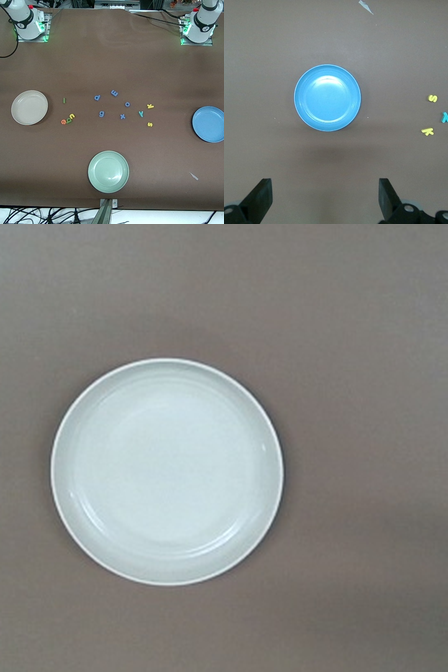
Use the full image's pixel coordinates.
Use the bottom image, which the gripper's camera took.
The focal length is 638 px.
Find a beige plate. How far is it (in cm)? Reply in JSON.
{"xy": [164, 469], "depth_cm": 56.5}
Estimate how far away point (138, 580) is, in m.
0.572
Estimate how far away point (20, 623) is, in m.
0.602
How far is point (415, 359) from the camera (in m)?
0.549
